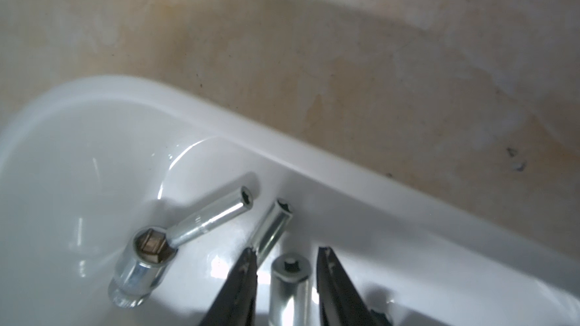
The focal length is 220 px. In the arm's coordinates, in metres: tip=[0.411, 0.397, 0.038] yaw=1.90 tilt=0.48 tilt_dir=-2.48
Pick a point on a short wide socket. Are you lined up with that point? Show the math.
Short wide socket: at (141, 266)
Spot straight below the gripper: (286, 241)
Error right in the picture ~ -0.066 m
Error up in the picture ~ -0.008 m
Picture right, in the arm's axes = (cos(yaw), sin(yaw)) = (cos(1.90), sin(1.90)) = (-0.323, 0.946)
Picture up, in the arm's axes = (-sin(yaw), cos(yaw)) = (-0.946, -0.323)
Move = error right * picture right + error up * picture up = -0.066 * (-0.323, 0.946) + (-0.008) * (-0.946, -0.323) = (0.029, -0.060) m
New position = tip + move = (0.411, 0.397) + (0.029, -0.060) = (0.440, 0.337) m
Length of the move = sqrt(0.029**2 + (-0.060)**2) = 0.067 m
Lined up (within 0.02 m)? 0.067 >= 0.02, so no
